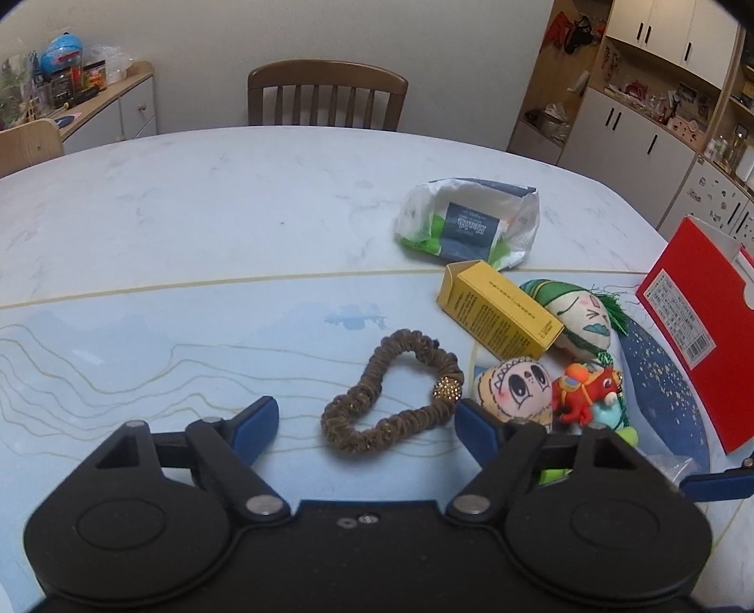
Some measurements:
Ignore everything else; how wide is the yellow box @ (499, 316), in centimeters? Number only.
4.2
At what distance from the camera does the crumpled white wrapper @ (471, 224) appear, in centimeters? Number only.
23.7
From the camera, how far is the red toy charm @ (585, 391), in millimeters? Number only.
170
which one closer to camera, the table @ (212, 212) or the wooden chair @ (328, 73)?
table
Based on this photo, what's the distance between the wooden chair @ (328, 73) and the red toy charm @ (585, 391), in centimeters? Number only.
98.0
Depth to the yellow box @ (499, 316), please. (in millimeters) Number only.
193
